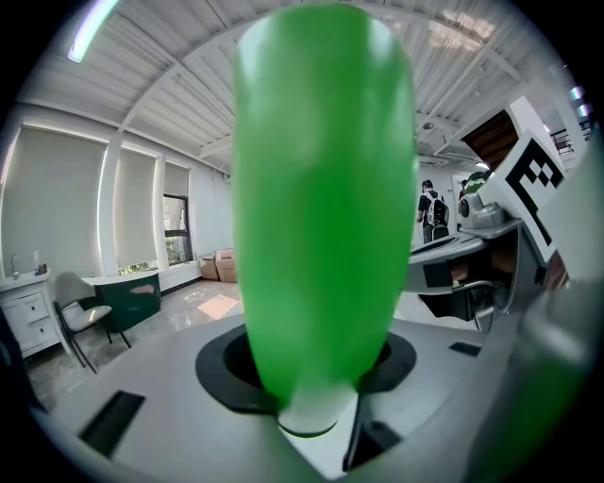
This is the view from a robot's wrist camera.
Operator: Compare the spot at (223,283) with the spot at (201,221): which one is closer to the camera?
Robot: the spot at (223,283)
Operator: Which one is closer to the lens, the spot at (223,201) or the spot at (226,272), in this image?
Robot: the spot at (226,272)
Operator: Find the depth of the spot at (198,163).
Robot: 2.62 metres
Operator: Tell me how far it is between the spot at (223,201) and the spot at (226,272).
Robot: 2.05 metres
